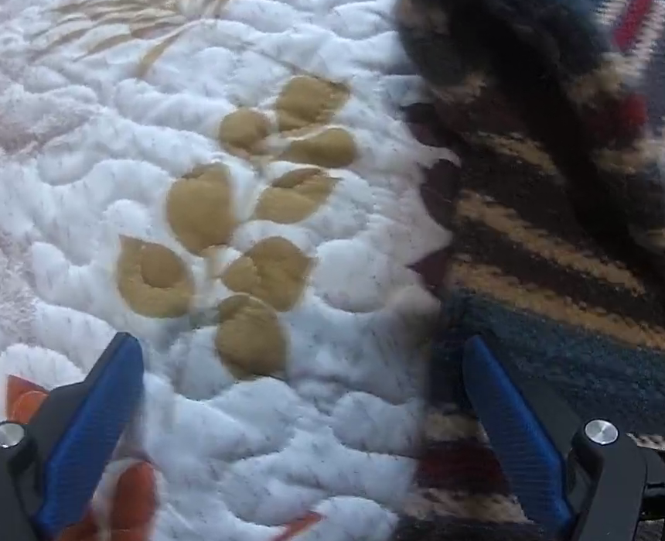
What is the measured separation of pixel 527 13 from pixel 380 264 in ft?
0.261

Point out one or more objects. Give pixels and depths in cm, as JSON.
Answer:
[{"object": "white quilt", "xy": [70, 144], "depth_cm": 13.8}, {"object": "striped knit sweater", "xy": [650, 222], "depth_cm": 12.0}]

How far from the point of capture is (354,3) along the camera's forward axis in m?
0.162

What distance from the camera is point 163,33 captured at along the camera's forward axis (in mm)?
152

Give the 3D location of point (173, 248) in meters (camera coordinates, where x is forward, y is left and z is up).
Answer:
(0.132, 0.046, 0.006)

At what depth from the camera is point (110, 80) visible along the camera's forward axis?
0.145m

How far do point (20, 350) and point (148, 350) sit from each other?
4.3 cm

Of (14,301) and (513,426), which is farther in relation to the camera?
(14,301)

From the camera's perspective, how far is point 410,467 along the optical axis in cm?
12.6

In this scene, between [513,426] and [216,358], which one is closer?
[513,426]

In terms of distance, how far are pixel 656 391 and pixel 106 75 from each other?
218mm

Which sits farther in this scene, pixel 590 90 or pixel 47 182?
pixel 47 182

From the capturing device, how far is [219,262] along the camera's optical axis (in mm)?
133

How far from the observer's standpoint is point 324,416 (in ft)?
0.414

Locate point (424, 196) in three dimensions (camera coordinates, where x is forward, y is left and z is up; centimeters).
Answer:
(14.5, -2.9, 2.2)

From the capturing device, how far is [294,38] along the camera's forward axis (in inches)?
6.10

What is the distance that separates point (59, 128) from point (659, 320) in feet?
0.704

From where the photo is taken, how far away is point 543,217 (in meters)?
0.136
